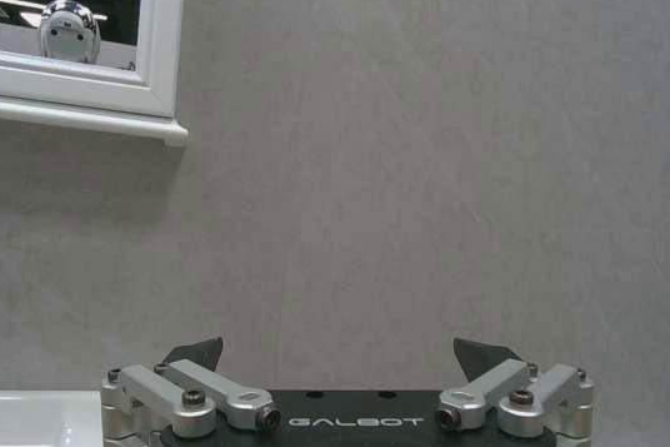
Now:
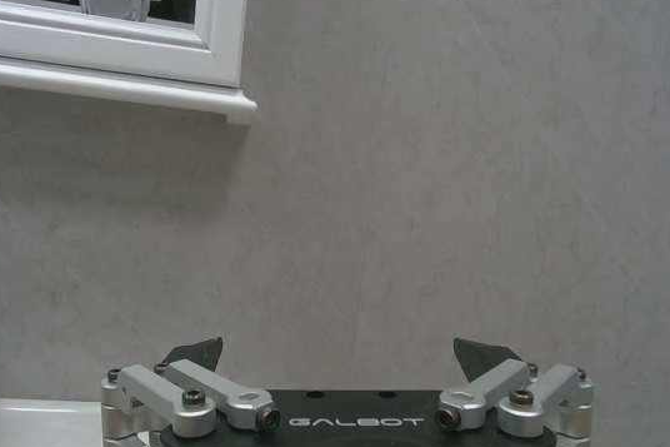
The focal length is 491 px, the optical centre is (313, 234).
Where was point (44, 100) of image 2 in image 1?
[3, 126]
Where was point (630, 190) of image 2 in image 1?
[506, 200]
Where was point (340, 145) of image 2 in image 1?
[263, 164]
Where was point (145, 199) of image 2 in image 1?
[94, 211]
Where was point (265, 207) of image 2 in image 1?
[200, 216]
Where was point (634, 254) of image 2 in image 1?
[512, 253]
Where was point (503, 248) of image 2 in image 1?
[403, 249]
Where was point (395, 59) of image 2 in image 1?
[308, 92]
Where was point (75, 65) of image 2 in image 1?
[33, 99]
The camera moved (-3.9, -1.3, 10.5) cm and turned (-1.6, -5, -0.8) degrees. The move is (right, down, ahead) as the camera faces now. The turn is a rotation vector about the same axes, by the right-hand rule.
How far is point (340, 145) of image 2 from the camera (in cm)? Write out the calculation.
Match in image 1: (263, 164)
Lens distortion: small
With the camera's turn undone = (263, 164) rotated by (1.6, 5, 0.8) degrees = (307, 150)
Disparity in x = 307 - 340 = -33 px
Pixels from centre = 307 - 313 = -6 px
Depth = (focal length * move right - pixels from centre * move ahead) / disparity = (491 * (-3.9) - (-6) * 10.5) / (-33) = (-1914.9 - (-63)) / (-33) = -1851.9 / (-33) = 56.1 cm
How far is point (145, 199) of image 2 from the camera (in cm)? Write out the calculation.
Match in image 1: (94, 211)
Lens distortion: small
With the camera's turn undone = (94, 211) rotated by (1.6, 5, 0.8) degrees = (144, 196)
Disparity in y = 196 - 199 = -3 px, too small to triangulate
Estimated depth: about 54.5 cm
